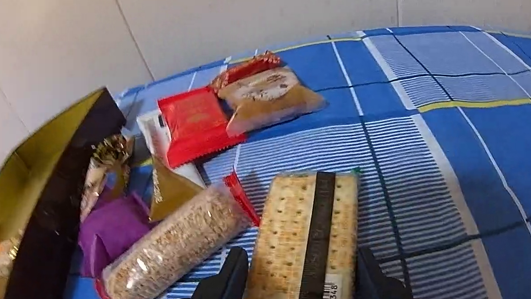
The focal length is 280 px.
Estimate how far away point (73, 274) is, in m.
0.151
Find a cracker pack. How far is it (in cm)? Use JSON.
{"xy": [301, 254], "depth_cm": 11.3}
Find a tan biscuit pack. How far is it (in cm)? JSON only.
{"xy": [270, 98], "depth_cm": 18.9}
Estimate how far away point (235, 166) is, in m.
0.189
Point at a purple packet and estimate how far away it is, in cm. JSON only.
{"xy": [112, 231], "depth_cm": 14.0}
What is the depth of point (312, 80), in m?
0.243
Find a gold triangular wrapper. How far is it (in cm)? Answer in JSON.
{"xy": [170, 191], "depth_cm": 16.3}
